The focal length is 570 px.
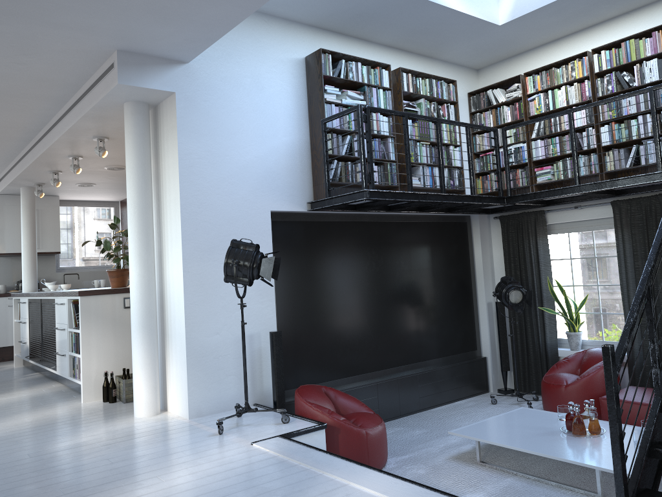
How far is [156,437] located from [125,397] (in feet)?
5.20

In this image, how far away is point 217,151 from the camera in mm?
5576

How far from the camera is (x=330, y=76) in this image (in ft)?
20.2

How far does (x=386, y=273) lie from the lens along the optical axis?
22.8 feet

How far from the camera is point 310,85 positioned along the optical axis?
627 cm

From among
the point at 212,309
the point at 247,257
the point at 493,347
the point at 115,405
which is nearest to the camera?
the point at 247,257

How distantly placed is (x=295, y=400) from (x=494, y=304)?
3.86m

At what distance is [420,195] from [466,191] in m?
2.14

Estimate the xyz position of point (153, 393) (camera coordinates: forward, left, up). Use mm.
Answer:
(5375, 1665, -1577)

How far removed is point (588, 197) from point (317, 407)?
4.23 metres

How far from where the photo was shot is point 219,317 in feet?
17.8

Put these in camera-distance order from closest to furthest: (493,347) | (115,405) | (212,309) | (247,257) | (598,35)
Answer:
(247,257) < (212,309) < (115,405) < (598,35) < (493,347)

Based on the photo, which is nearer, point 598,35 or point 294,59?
point 294,59

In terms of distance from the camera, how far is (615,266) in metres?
6.86

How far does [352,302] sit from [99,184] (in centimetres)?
572

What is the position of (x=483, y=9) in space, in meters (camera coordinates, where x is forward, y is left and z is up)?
(6.59, -1.76, 2.48)

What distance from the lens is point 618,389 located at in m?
2.60

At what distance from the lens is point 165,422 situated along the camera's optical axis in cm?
507

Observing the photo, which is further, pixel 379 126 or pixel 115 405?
pixel 379 126

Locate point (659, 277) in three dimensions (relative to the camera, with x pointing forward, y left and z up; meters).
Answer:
(6.22, -3.56, -0.57)

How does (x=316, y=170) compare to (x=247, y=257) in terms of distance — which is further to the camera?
(x=316, y=170)

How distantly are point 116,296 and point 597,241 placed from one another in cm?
576

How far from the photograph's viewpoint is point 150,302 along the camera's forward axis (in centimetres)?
545
